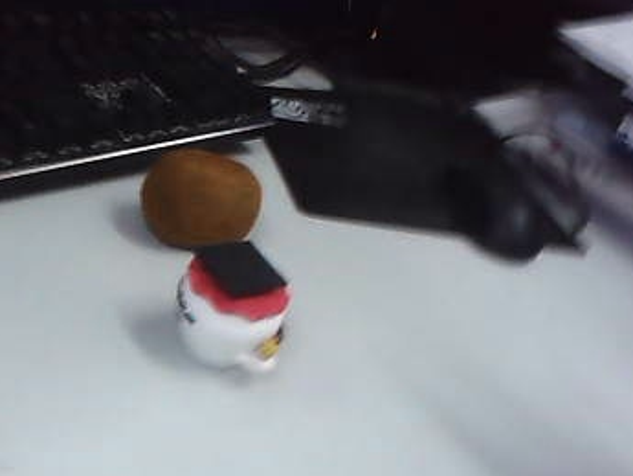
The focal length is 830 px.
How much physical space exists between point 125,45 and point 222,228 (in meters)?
0.192

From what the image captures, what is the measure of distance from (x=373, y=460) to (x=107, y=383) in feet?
0.430

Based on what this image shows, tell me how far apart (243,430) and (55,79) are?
26.7 centimetres

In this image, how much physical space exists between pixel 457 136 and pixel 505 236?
0.612 ft

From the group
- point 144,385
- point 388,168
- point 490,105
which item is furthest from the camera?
point 490,105

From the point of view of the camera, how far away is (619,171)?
2.713 ft

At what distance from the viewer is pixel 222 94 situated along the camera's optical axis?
598 millimetres

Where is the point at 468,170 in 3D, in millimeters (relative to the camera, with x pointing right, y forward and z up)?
(117, 660, 52)

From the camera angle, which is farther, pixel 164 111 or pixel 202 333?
pixel 164 111

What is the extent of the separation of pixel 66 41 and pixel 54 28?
15mm

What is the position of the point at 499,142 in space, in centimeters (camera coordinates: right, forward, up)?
(16.8, 79.3, 8.8)

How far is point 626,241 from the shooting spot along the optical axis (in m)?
0.707

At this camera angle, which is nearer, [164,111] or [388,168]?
[164,111]

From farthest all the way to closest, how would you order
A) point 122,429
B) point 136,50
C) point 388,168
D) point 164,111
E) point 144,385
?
1. point 388,168
2. point 136,50
3. point 164,111
4. point 144,385
5. point 122,429

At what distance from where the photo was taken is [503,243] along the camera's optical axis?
0.620 metres

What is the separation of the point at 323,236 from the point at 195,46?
187 millimetres

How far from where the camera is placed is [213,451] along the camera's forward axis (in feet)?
1.204

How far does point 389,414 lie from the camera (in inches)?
16.85

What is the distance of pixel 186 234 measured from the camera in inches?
18.82

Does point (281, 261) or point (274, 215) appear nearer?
point (281, 261)

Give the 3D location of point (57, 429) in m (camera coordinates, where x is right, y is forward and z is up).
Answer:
(-0.111, 0.346, -0.082)

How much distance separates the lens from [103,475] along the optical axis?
1.102 ft

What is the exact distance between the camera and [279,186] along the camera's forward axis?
595mm
